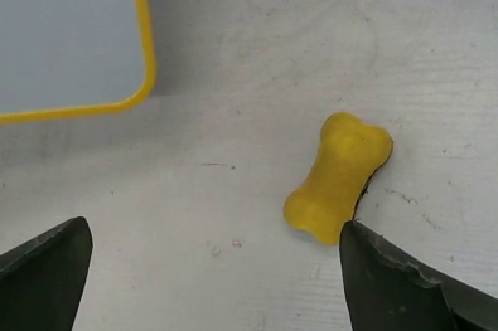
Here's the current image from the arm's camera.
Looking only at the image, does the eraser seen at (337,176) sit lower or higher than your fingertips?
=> higher
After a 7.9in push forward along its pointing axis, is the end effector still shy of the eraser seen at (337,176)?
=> no
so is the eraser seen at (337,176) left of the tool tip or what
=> no
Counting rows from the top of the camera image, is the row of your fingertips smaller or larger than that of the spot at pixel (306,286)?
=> smaller
